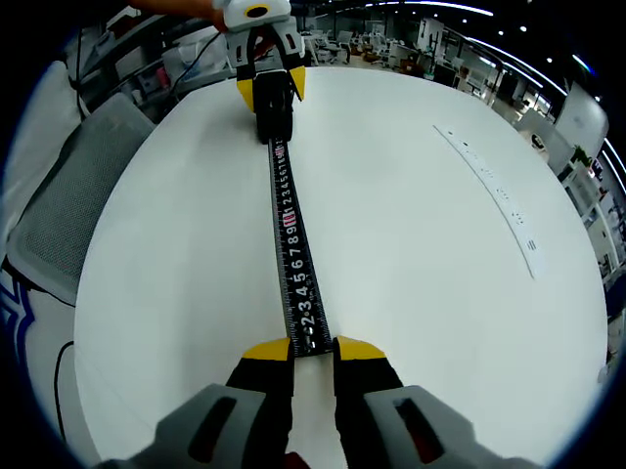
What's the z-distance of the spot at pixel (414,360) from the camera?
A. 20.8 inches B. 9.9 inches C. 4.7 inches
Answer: C
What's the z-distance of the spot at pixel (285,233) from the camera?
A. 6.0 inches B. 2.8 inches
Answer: A
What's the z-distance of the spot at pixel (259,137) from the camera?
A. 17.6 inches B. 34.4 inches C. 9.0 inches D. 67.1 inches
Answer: C
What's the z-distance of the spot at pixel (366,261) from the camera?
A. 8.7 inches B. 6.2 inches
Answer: B
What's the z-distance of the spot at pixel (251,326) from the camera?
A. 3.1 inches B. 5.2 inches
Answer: B
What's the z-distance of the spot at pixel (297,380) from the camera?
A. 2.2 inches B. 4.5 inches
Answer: B
